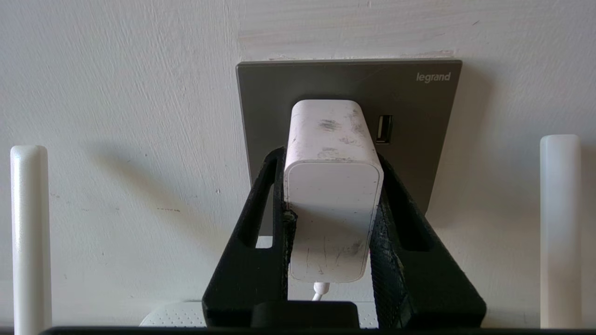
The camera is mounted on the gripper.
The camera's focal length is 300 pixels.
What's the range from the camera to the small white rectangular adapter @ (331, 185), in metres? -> 0.084 m, roughly.
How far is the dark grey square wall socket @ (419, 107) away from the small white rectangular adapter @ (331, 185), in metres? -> Around 0.053 m, point to point.
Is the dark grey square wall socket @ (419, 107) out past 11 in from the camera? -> no
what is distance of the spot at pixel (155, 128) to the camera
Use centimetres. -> The depth is 13.4 cm.
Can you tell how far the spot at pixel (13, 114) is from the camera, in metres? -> About 0.133 m from the camera.
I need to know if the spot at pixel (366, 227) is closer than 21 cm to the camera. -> yes
